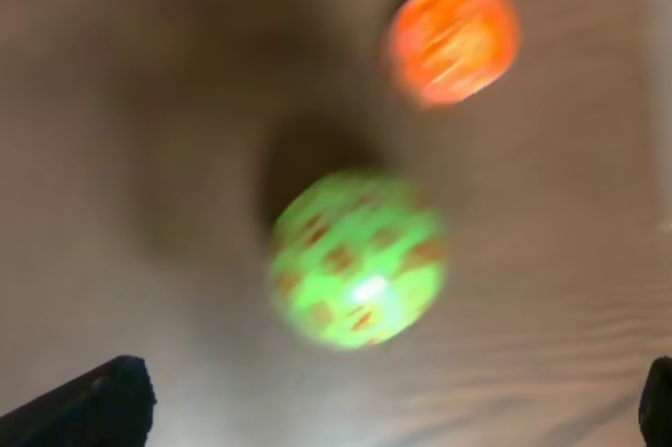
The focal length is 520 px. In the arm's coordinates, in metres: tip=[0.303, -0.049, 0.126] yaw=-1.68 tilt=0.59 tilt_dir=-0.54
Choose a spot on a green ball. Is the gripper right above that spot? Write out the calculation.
Green ball: at (357, 260)
Where the gripper would land: (319, 321)
Offset right in the image ≈ 0.011 m
Offset up in the image ≈ 0.020 m
Image right, in the arm's axes = (cos(yaw), sin(yaw)) = (cos(-1.68), sin(-1.68)) = (-0.109, -0.994)
Image up, in the arm's axes = (-sin(yaw), cos(yaw)) = (0.994, -0.109)
Move = offset right × image right + offset up × image up = 0.011 × (-0.109, -0.994) + 0.020 × (0.994, -0.109) = (0.019, -0.013) m
New position = tip + move = (0.303, -0.049) + (0.019, -0.013) = (0.322, -0.062) m
Length of the move = √(0.019² + (-0.013)²) = 0.023 m
Lined up (within 0.02 m)? 0.023 ≥ 0.02, so no
